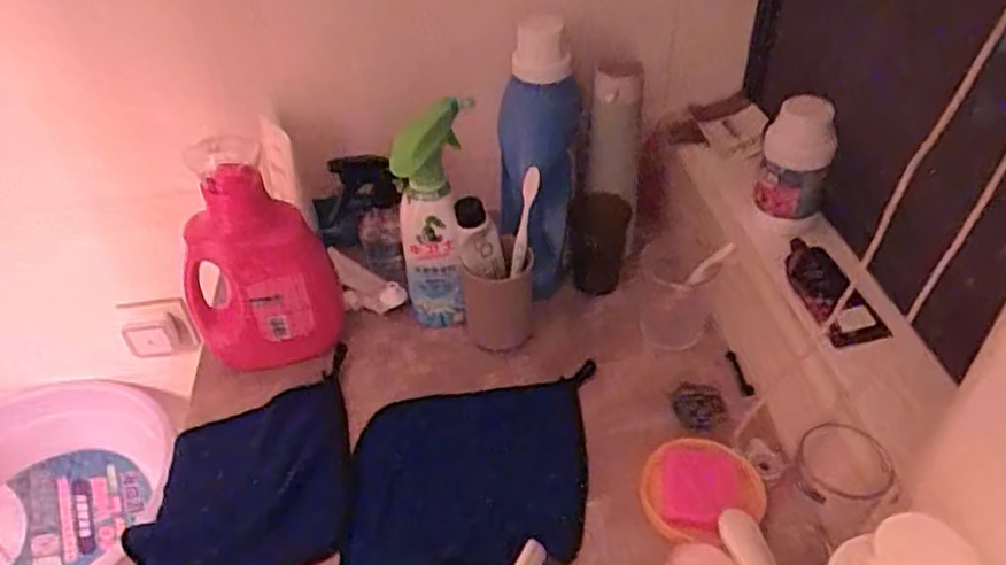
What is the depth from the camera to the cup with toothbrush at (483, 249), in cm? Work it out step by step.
Opposite edges: (529, 167), (518, 347)
Actual span across the view ≈ 18.2 cm
Span in pixels = √((529 - 518)² + (347 - 167)²) = 180 px
Focal length ≈ 740 px
Depth = focal length × actual span / span in pixels = 740 × 18.2 / 180 = 74.8 cm
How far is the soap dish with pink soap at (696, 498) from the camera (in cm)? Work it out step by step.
Opposite edges: (639, 491), (766, 491)
Actual span across the view ≈ 10.7 cm
Span in pixels = 766 - 639 = 127 px
Depth = focal length × actual span / span in pixels = 740 × 10.7 / 127 = 62.3 cm
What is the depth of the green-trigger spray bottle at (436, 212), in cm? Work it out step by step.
Opposite edges: (443, 97), (432, 327)
Actual span across the view ≈ 23.5 cm
Span in pixels = √((443 - 432)² + (327 - 97)²) = 230 px
Depth = focal length × actual span / span in pixels = 740 × 23.5 / 230 = 75.6 cm
